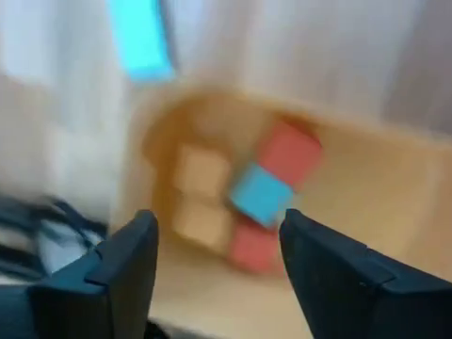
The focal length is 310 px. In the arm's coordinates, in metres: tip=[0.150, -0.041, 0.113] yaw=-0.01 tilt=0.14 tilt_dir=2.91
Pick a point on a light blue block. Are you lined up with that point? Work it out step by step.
Light blue block: pixel (261, 194)
Where the gripper would land: (227, 146)
Error right in the picture ≈ 0.023 m
Error up in the picture ≈ -0.024 m
Picture right, in the arm's axes = (cos(yaw), sin(yaw)) = (cos(-0.01), sin(-0.01)) = (1.000, -0.010)
Picture up, in the arm's axes = (-sin(yaw), cos(yaw)) = (0.010, 1.000)
Move = error right × picture right + error up × picture up = 0.023 × (1.000, -0.010) + (-0.024) × (0.010, 1.000) = (0.023, -0.024) m
Goal = tip + move = (0.150, -0.041) + (0.023, -0.024) = (0.173, -0.065) m
Length of the move = √(0.023² + (-0.024)²) = 0.033 m
Lined up (within 0.02 m)? 0.033 ≥ 0.02, so no
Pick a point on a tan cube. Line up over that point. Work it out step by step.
Tan cube: pixel (202, 165)
Where the gripper would land: (227, 146)
Error right in the picture ≈ -0.018 m
Error up in the picture ≈ -0.014 m
Picture right, in the arm's axes = (cos(yaw), sin(yaw)) = (cos(-0.01), sin(-0.01)) = (1.000, -0.010)
Picture up, in the arm's axes = (-sin(yaw), cos(yaw)) = (0.010, 1.000)
Move = error right × picture right + error up × picture up = -0.018 × (1.000, -0.010) + (-0.014) × (0.010, 1.000) = (-0.018, -0.014) m
Goal = tip + move = (0.150, -0.041) + (-0.018, -0.014) = (0.132, -0.055) m
Length of the move = √((-0.018)² + (-0.014)²) = 0.023 m
Lined up before the move (within 0.02 m)? 0.023 ≥ 0.02, so no
